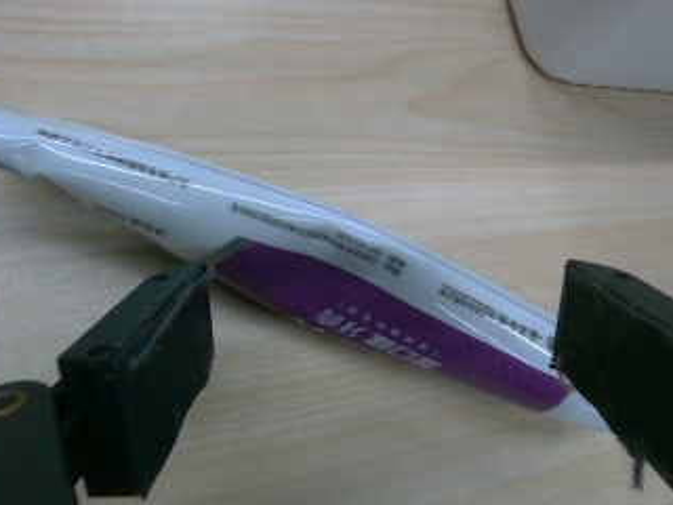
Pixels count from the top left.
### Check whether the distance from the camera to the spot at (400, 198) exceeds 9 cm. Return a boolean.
True

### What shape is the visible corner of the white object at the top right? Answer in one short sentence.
Its visible corner is rounded.

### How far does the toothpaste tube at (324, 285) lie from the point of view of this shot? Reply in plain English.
The camera is separated from the toothpaste tube at (324, 285) by 12.4 cm.

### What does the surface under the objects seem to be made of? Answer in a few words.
Wood or wood-effect material

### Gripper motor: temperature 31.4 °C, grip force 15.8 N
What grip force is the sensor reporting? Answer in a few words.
15.8 N

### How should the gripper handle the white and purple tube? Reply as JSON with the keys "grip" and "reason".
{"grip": "gentle", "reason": "squeezing it hard could push out any contents"}

